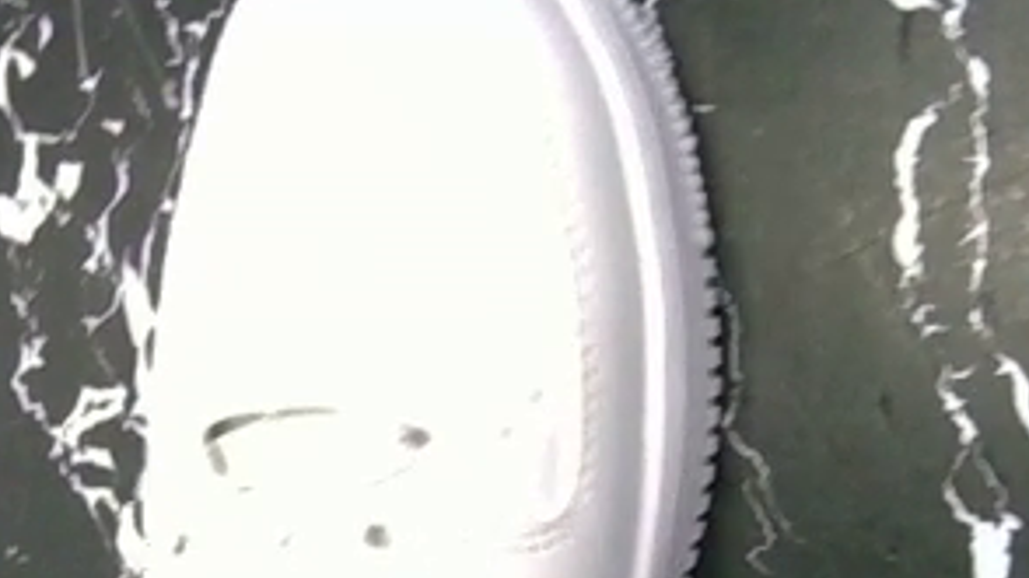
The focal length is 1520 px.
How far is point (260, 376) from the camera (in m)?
0.219
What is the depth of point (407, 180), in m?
0.217
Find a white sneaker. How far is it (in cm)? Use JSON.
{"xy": [435, 345], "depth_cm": 21.2}
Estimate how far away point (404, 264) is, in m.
0.215
